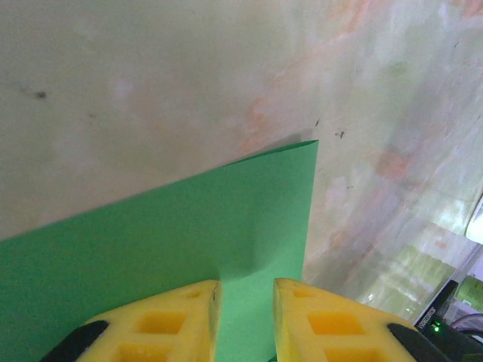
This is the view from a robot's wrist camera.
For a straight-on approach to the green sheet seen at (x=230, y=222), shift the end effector 0.4 centimeters to the left and 2.0 centimeters up.
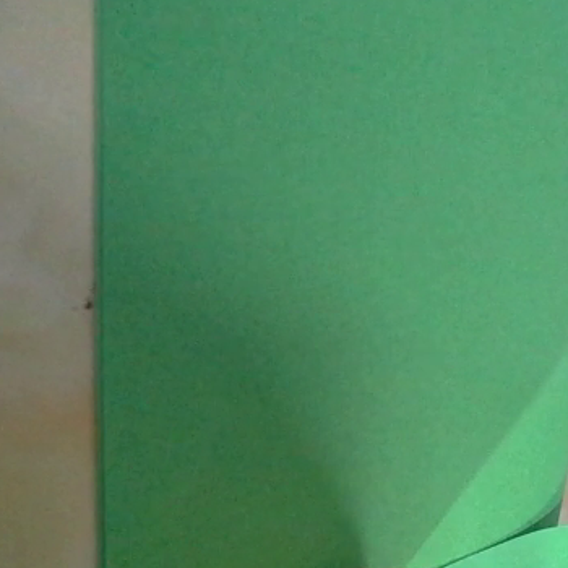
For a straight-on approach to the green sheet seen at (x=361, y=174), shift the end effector 0.2 centimeters to the left and 5.5 centimeters up.
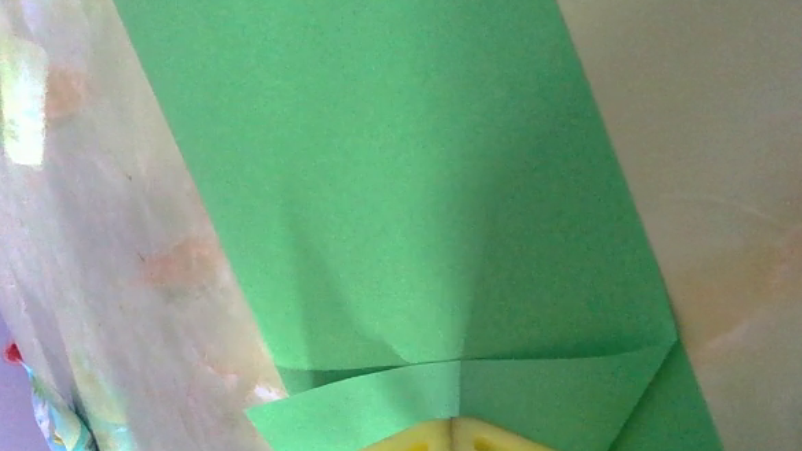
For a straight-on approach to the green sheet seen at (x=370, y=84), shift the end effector 1.3 centimeters to the left and 5.9 centimeters up.
